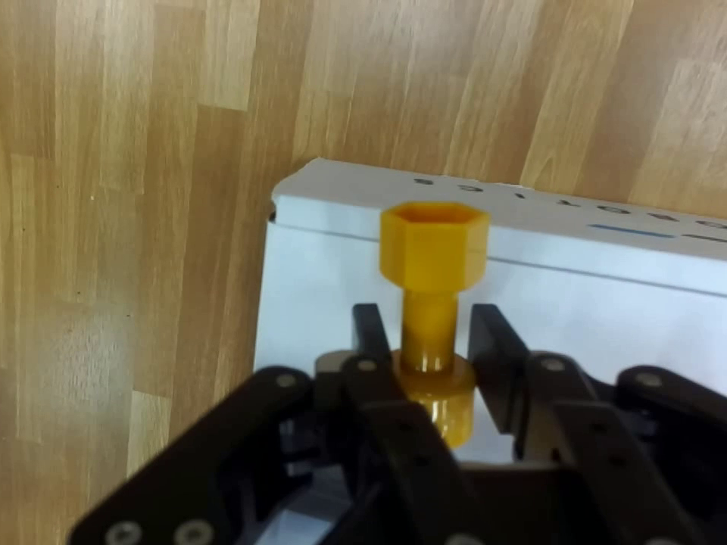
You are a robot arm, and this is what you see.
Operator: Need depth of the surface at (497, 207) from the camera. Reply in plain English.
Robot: In camera coordinates, the surface at (497, 207) has a depth of 221 mm.
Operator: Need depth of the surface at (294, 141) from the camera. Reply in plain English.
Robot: In camera coordinates, the surface at (294, 141) has a depth of 298 mm.
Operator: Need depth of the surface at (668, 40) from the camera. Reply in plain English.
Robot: In camera coordinates, the surface at (668, 40) has a depth of 270 mm.
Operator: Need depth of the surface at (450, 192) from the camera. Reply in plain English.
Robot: In camera coordinates, the surface at (450, 192) has a depth of 238 mm.
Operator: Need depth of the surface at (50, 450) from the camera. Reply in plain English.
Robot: In camera coordinates, the surface at (50, 450) has a depth of 373 mm.
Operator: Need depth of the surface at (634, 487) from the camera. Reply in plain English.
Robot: In camera coordinates, the surface at (634, 487) has a depth of 83 mm.
